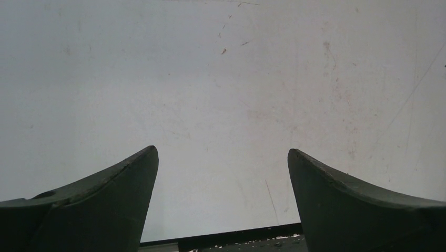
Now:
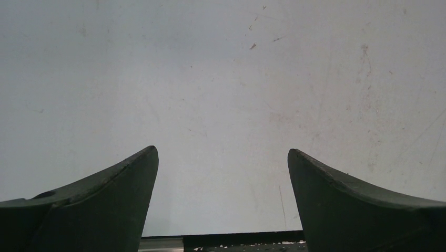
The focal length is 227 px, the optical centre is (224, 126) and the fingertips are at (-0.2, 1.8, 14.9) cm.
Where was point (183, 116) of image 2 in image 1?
[166, 120]
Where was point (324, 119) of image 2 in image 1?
[300, 112]
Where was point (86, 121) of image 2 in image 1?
[74, 132]
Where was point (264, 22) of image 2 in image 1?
[232, 29]
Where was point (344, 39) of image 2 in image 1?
[306, 38]
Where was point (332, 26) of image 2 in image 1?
[294, 28]
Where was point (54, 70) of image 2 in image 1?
[42, 87]
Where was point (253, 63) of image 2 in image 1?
[226, 66]
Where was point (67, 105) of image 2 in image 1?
[55, 119]
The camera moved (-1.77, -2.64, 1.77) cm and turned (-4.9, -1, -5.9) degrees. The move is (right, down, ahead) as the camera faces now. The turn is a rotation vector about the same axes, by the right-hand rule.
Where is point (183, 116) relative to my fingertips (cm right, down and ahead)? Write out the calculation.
Match in image 1: (166, 120)
Lens distortion: small
Without the rotation = (166, 120) rotated by (4.9, 1, 5.9) degrees = (172, 95)
Shift in y = 95 - 116 = -21 px
Pixels from centre = 95 - 126 = -31 px
Depth = (focal length × move down - pixels from centre × move ahead) / shift = (227 × (-2.64) - (-31) × 1.77) / (-21) = (-599.28 - (-54.87)) / (-21) = -544.41 / (-21) = 25.9 cm
Right of the camera = (x - centre x) × depth / focal length = (183 - 224) × 25.9 / 227 = -4.7 cm
Down from the camera = (y - centre y) × depth / focal length = (116 - 126) × 25.9 / 227 = -1.1 cm
Offset = (right, down, depth) - fingertips = (-4.7, -1.1, 25.9) - (-0.2, 1.8, 14.9) = (-4.5, -2.9, 11.0) cm
Is that point where the fingertips would close? no
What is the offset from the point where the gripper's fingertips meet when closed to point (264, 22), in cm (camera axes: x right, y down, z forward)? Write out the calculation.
Match in image 1: (232, 29)
Lens distortion: small, but the parallax is too slight for a reliable depth
Depth ≈ 25.6 cm
Right of the camera = (x - centre x) × depth / focal length = (264 - 224) × 25.6 / 227 = 4.5 cm
Down from the camera = (y - centre y) × depth / focal length = (22 - 126) × 25.6 / 227 = -11.7 cm
Offset = (right, down, depth) - fingertips = (4.5, -11.7, 25.6) - (-0.2, 1.8, 14.9) = (4.7, -13.5, 10.7) cm
Is that point where the fingertips would close? no
